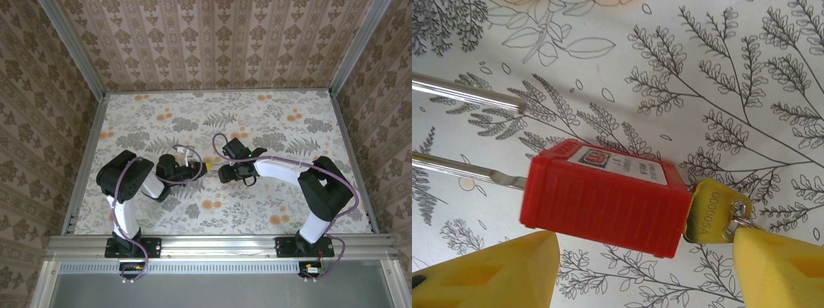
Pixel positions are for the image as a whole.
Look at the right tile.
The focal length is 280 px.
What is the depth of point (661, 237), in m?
0.08
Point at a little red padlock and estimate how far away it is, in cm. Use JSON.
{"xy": [601, 197], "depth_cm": 7.4}
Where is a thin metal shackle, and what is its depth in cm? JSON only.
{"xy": [468, 91], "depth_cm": 11.7}
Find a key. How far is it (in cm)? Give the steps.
Pixel: (708, 211)
Endpoints: (721, 184), (721, 242)
Apparent span = 242 − 184 = 58 px
Actual span ≈ 2.3 cm
Depth = focal length × actual span / apparent span = 280 × 2.3 / 58 = 11.1 cm
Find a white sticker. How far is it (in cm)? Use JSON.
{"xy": [603, 159], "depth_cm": 9.2}
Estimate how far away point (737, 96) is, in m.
0.11
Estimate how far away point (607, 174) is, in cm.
7.5
